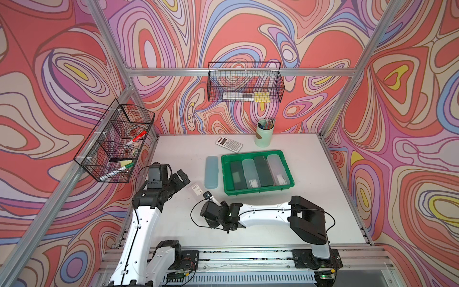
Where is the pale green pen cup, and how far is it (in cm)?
(263, 138), 109.9 cm
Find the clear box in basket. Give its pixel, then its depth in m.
(245, 96), 0.837 m
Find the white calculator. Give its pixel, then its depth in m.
(234, 146), 1.150 m
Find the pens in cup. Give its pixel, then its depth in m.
(269, 122), 1.062 m
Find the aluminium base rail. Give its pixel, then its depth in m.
(256, 268), 0.737 m
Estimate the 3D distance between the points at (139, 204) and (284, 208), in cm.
41.0
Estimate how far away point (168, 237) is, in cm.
80.6
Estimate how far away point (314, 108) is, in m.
1.123
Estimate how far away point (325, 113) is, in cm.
115.1
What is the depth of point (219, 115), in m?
1.151
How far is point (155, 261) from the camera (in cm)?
55.6
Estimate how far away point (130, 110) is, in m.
0.961
